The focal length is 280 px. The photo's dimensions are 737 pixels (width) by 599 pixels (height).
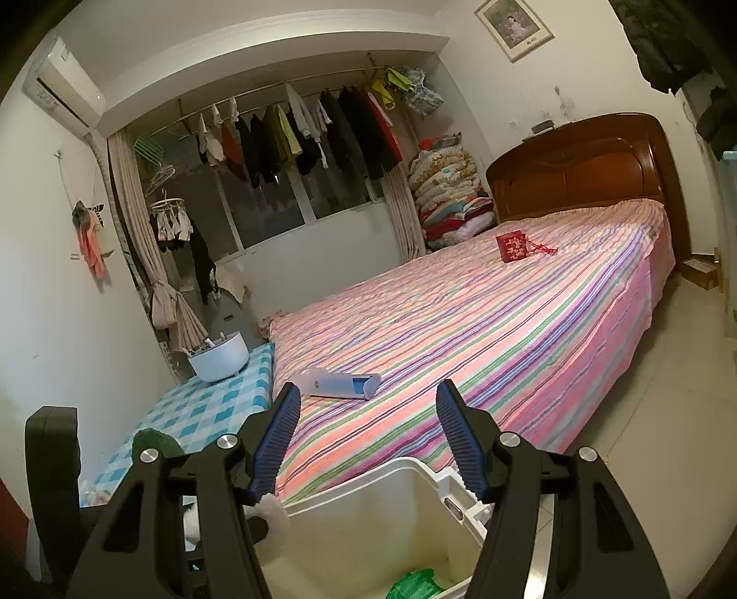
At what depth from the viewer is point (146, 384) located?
3.741 ft

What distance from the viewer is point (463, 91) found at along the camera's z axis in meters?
1.92

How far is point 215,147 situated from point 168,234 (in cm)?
83.4

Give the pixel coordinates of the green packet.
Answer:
(415, 585)

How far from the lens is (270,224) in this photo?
8.759ft

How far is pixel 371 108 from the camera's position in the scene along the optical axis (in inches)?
85.19

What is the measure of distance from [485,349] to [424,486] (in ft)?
0.85

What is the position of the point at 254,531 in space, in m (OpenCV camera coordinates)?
(-0.072, 0.138, 0.129)

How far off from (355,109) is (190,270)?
2.06 meters

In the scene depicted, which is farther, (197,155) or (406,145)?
(406,145)

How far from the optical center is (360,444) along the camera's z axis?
0.35m

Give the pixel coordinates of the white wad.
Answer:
(272, 512)

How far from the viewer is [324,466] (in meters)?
0.33

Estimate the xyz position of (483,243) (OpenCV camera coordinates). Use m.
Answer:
(0.676, -0.409, 1.525)

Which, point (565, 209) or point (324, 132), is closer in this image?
point (565, 209)

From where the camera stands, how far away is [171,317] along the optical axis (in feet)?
5.04

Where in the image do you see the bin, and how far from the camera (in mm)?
(415, 463), 261 mm

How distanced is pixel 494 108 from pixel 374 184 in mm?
1578

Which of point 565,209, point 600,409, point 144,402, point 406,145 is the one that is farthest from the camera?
point 406,145

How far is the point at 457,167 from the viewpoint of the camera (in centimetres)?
233.4
